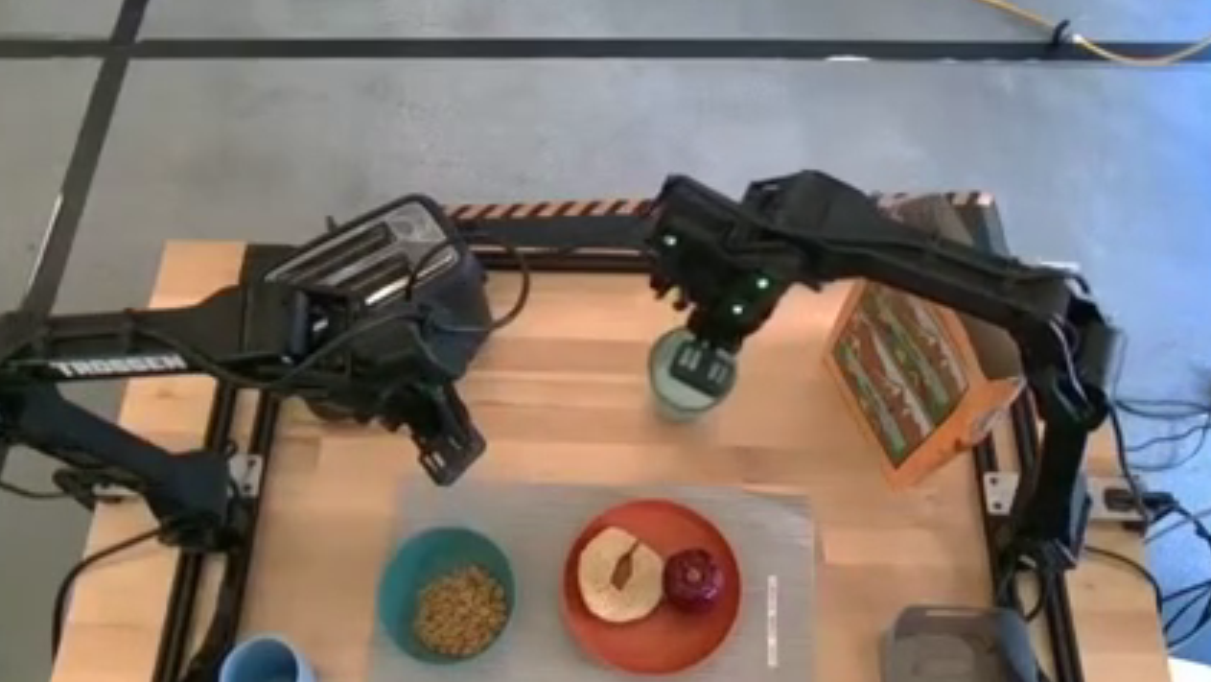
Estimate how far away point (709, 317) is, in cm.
86.4
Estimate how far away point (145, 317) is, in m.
0.657
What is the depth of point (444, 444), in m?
0.779
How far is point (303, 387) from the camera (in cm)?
66.8
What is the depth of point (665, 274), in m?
0.832
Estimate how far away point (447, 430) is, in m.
0.780
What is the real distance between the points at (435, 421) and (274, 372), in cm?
18.2
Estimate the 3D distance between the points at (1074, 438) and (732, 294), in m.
0.318
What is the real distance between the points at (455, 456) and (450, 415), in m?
0.036
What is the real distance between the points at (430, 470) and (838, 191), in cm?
40.2
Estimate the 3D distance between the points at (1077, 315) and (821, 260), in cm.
22.0
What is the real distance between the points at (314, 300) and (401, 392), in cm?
11.1
